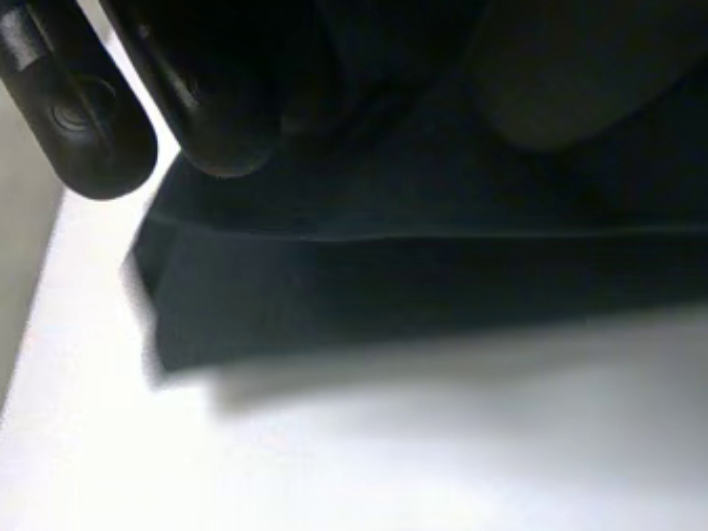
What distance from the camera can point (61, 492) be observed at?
38.1 centimetres

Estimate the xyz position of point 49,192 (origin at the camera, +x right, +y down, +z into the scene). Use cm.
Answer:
(-20.5, -5.0, 54.4)

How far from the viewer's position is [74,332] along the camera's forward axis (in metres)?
0.434

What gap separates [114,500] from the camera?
1.084 ft

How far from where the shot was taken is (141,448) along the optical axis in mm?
325

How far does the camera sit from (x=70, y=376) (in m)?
0.420

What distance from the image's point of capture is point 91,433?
1.224 ft

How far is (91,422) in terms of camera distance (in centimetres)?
37.7

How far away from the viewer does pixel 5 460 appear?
1.540ft

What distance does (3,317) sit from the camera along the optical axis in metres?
0.516
